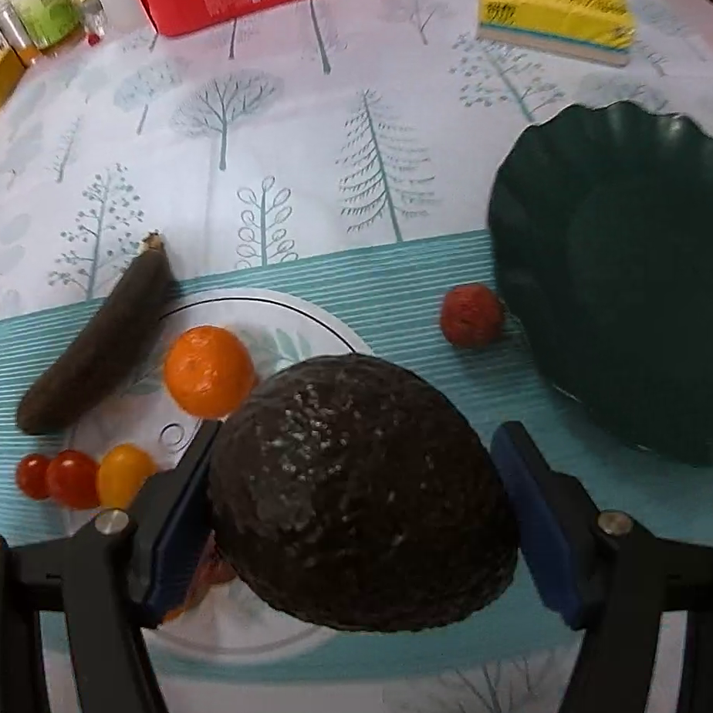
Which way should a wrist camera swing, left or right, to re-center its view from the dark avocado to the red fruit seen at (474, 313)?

right

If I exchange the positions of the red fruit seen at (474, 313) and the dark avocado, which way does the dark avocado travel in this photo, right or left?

right

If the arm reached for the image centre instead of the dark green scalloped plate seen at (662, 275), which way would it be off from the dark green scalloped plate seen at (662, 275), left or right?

left

